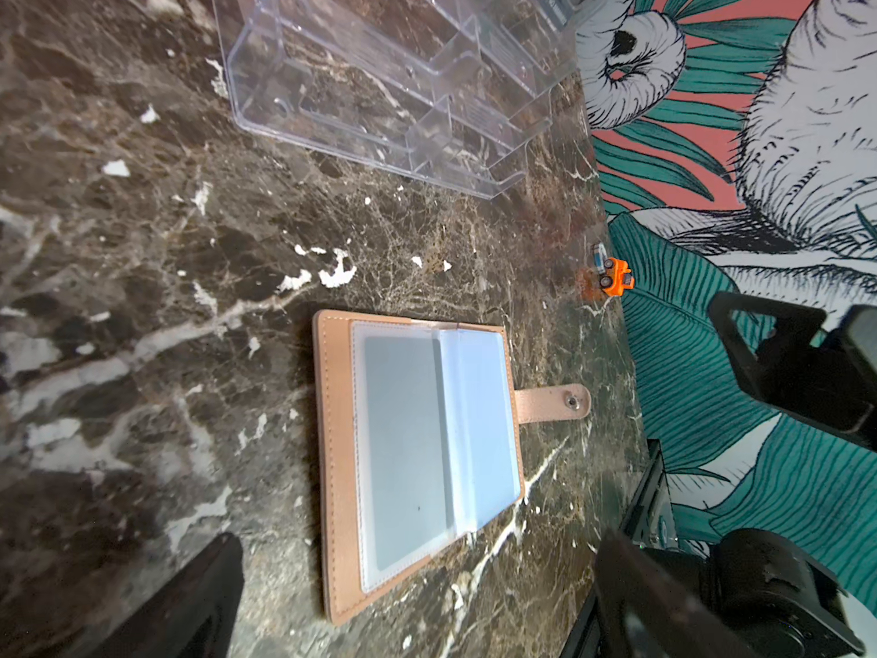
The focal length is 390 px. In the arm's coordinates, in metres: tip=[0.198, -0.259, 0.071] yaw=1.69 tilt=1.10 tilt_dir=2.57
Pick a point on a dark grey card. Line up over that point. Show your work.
Dark grey card: at (403, 451)
Spot straight below the gripper: (279, 525)
Offset right in the picture ≈ 0.051 m
Offset up in the picture ≈ 0.022 m
Picture right, in the arm's axes = (cos(yaw), sin(yaw)) = (cos(1.69), sin(1.69)) = (-0.119, 0.993)
Picture up, in the arm's axes = (-sin(yaw), cos(yaw)) = (-0.993, -0.119)
Move = offset right · picture right + offset up · picture up = 0.051 · (-0.119, 0.993) + 0.022 · (-0.993, -0.119) = (-0.028, 0.048) m
New position = tip + move = (0.198, -0.259) + (-0.028, 0.048) = (0.170, -0.211) m
Length of the move = √((-0.028)² + 0.048²) = 0.056 m
Already lined up (within 0.02 m)? 0.056 ≥ 0.02, so no
